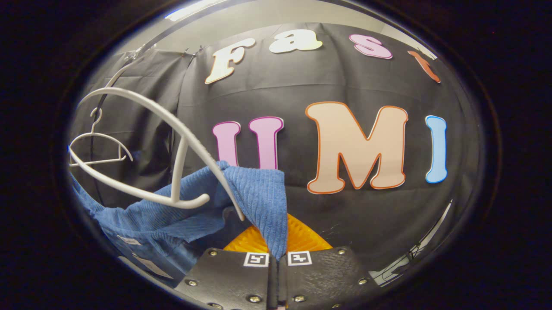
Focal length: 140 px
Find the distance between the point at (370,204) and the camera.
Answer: That's 34.3cm.
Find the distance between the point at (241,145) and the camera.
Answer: That's 47.3cm.
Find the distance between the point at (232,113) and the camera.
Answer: That's 47.5cm.
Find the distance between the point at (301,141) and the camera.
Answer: That's 40.1cm.
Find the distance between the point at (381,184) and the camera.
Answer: That's 32.7cm.
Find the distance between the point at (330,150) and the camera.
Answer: That's 36.3cm.
